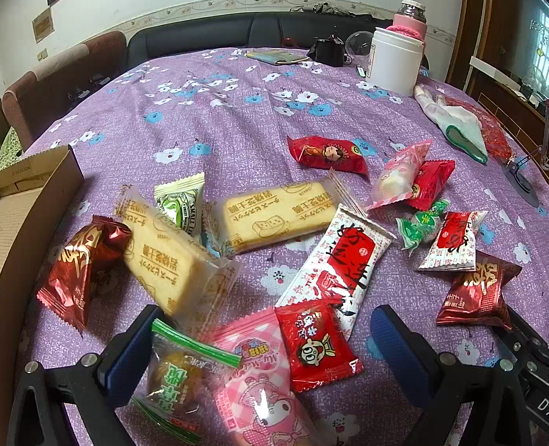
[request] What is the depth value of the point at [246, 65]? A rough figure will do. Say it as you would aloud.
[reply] Fifteen inches
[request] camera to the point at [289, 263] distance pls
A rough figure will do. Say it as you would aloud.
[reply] Five inches
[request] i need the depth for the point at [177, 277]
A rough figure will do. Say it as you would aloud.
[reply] Four inches
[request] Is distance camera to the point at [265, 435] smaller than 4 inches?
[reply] Yes
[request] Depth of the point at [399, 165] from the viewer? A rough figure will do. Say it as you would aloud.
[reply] Six inches
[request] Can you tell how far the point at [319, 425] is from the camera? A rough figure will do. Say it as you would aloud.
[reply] Three inches
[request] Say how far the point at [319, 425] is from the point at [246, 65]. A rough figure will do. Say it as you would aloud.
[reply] Nineteen inches
